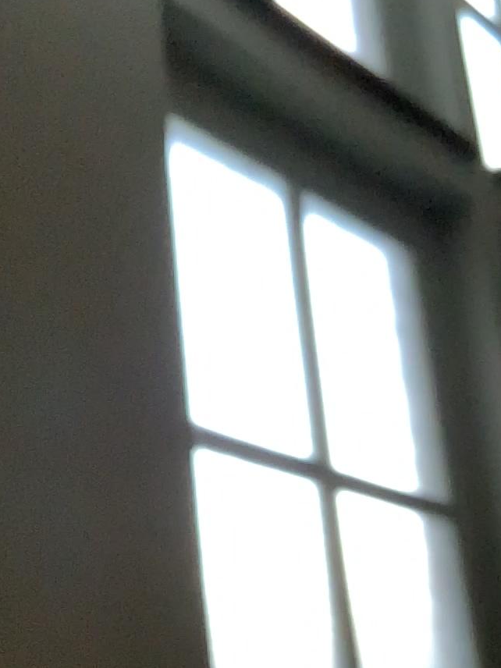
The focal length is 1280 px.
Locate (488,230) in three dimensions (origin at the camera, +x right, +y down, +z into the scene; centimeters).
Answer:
(77, -33, 430)

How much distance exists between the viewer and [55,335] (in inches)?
88.8

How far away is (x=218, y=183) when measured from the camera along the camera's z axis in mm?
3391

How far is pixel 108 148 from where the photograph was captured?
2.57 meters

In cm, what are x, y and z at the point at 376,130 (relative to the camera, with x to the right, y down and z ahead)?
(37, -59, 385)

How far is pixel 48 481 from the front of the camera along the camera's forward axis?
83.7 inches

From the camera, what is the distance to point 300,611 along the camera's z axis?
3071mm

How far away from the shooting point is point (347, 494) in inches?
139

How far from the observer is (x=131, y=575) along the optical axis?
2.21 m

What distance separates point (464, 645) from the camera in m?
3.68

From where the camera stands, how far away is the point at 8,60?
2.42 metres

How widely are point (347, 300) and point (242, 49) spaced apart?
83 cm

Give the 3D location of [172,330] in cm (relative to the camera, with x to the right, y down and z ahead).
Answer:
(-16, -1, 255)
